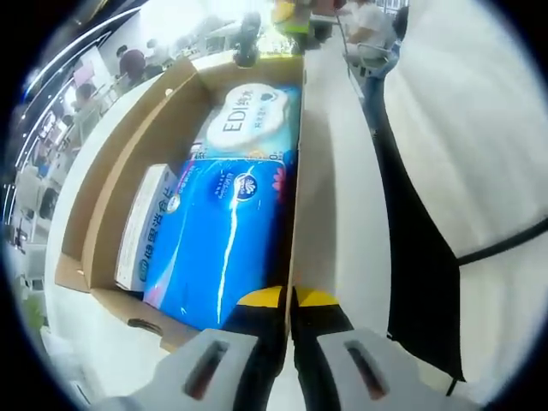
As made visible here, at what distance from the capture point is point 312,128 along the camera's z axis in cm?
22.9

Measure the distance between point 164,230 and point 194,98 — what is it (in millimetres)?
183

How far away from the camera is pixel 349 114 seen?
0.783 feet

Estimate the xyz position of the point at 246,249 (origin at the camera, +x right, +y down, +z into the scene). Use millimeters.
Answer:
(-23, 25, 110)

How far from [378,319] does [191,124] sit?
0.302m

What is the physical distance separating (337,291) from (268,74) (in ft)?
0.859

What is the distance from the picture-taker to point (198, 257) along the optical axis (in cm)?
10.7

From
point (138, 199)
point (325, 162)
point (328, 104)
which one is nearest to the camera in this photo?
point (138, 199)

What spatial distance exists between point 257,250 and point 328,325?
65mm

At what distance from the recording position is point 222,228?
0.372ft

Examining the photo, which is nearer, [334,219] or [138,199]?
[138,199]

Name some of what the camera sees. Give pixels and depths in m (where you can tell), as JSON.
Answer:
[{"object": "open cardboard shoe box", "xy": [102, 215]}, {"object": "blue soft tissue pack", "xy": [218, 244], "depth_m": 0.110}, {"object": "white carton", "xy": [145, 227], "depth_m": 0.116}, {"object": "dark strap", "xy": [505, 243]}]

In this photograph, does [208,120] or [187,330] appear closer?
[187,330]

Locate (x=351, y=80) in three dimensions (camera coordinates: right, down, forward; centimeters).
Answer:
(14.3, -27.0, 28.9)

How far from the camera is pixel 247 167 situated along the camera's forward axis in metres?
0.132

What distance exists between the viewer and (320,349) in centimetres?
4.9

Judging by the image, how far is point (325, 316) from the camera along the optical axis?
70 millimetres

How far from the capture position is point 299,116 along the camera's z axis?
6.70 inches
